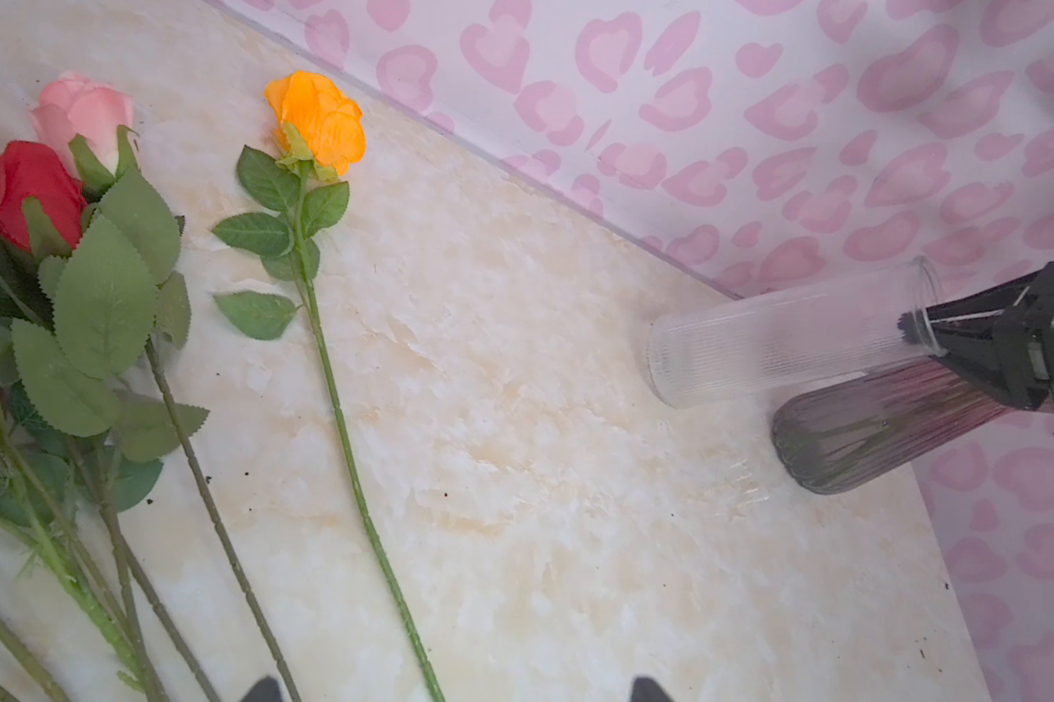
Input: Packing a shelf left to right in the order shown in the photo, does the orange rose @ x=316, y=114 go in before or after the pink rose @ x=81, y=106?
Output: after
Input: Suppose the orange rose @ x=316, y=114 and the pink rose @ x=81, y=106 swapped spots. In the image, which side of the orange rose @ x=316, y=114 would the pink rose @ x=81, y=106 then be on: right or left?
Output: right
